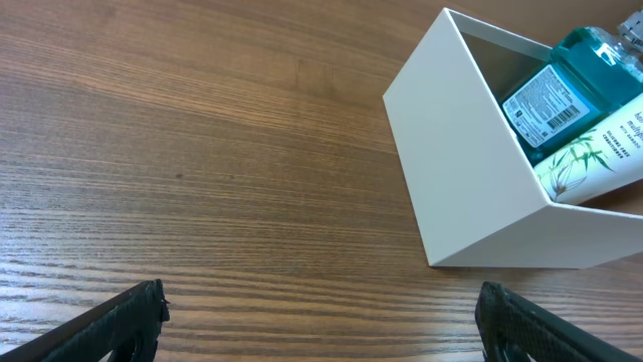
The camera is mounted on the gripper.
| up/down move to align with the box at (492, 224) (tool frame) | Down 4 cm. |
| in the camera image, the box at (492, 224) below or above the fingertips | Above. |
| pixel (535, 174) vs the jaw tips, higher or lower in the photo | Higher. |
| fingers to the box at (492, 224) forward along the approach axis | 9 cm. |
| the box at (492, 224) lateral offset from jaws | Right 10 cm. |
